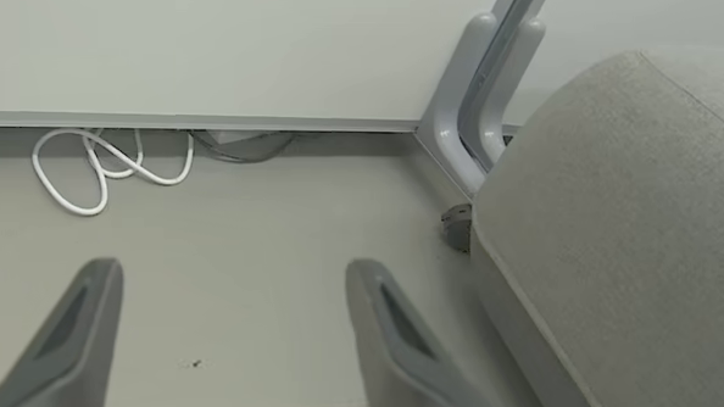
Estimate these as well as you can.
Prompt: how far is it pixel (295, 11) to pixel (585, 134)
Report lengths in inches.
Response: Just about 12.8 in.

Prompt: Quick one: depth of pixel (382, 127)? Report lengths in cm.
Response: Looks like 84.3 cm.

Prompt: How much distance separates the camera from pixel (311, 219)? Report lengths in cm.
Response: The depth is 75.1 cm.

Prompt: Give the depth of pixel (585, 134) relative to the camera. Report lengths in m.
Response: Its depth is about 0.537 m.

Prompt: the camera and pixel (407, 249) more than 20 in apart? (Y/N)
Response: Y

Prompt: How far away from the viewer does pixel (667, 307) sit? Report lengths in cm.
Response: It's 45.4 cm away.

